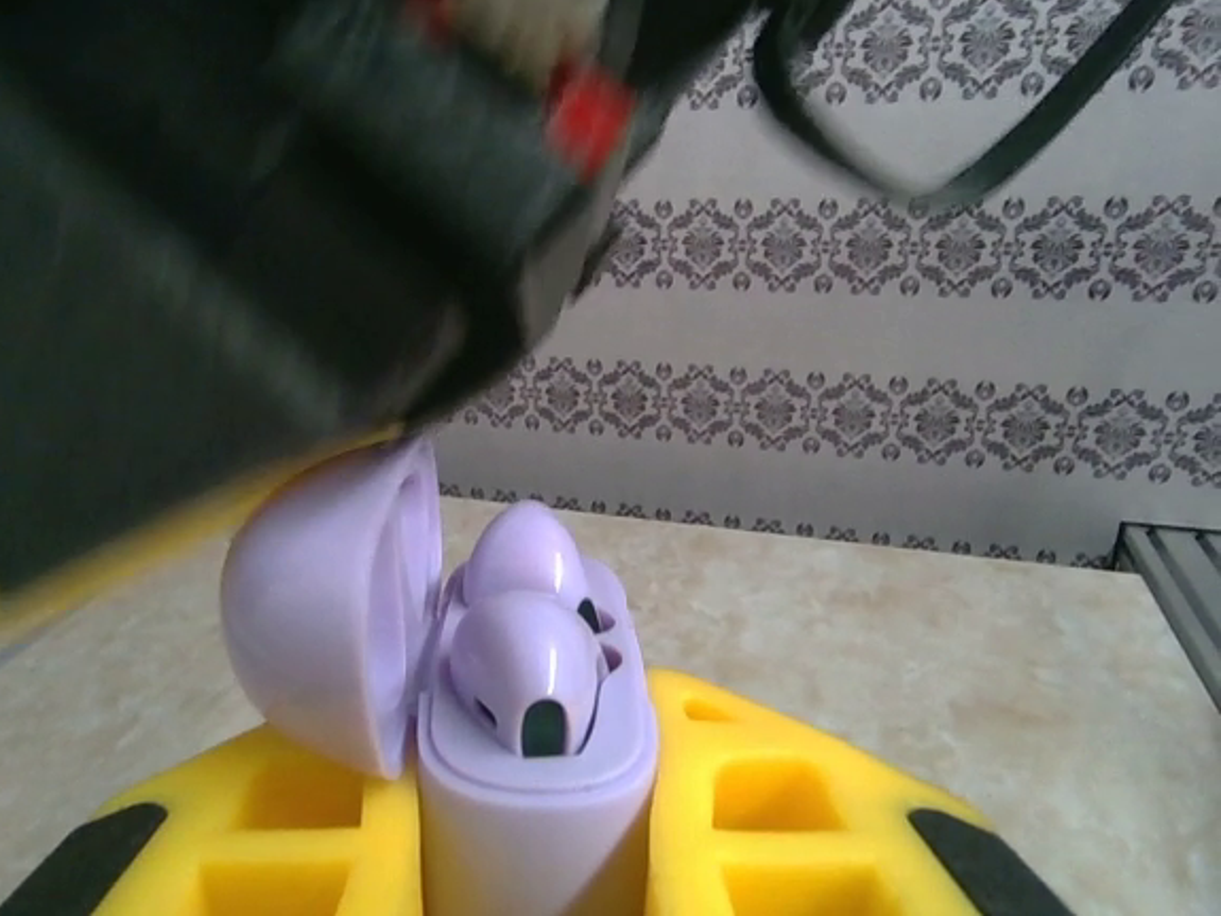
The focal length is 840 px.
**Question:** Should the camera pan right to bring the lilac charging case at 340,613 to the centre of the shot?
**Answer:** no

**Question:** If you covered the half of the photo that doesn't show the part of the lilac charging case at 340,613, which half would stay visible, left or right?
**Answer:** left

